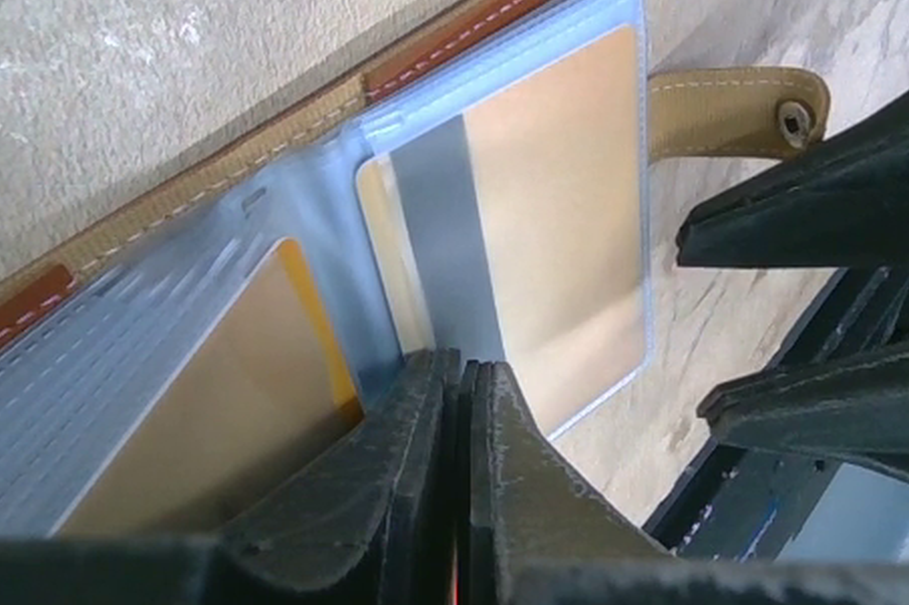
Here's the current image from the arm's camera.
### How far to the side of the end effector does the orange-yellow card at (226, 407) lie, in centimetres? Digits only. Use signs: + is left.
2.5

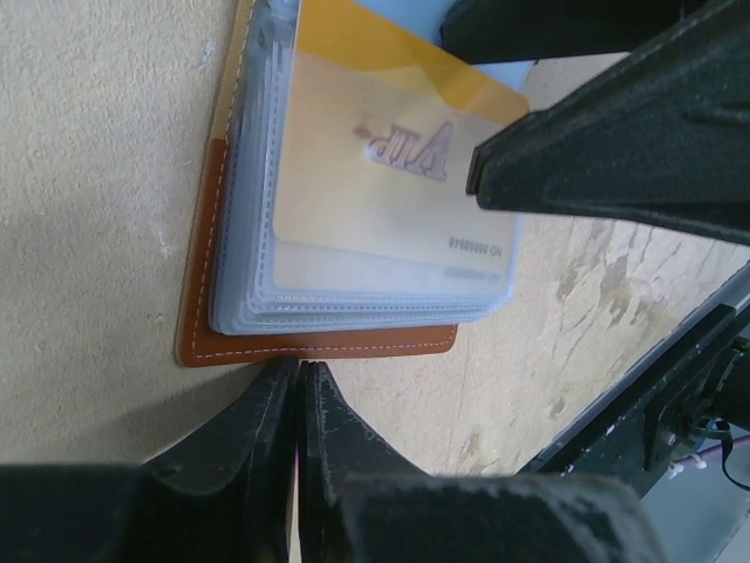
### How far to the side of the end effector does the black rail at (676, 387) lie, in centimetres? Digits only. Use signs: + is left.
-26.0

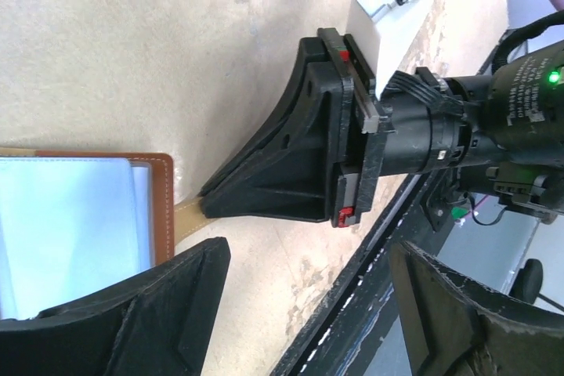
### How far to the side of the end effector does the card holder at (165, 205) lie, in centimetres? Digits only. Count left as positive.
7.8

